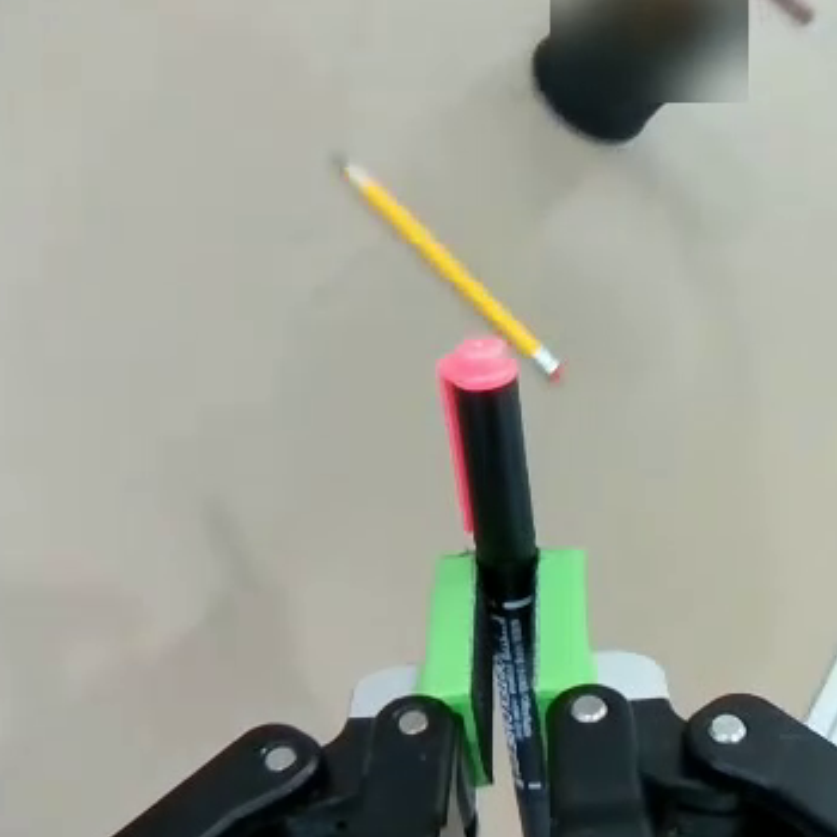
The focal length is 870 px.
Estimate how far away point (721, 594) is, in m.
0.448
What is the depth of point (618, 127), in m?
0.490
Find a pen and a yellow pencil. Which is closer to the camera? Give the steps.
Pen: at (479, 371), depth: about 13.0 cm
Yellow pencil: at (383, 202), depth: about 42.9 cm
Compare the depths: 13.0 < 42.9
Closer to the camera: pen
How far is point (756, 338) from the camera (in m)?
0.509
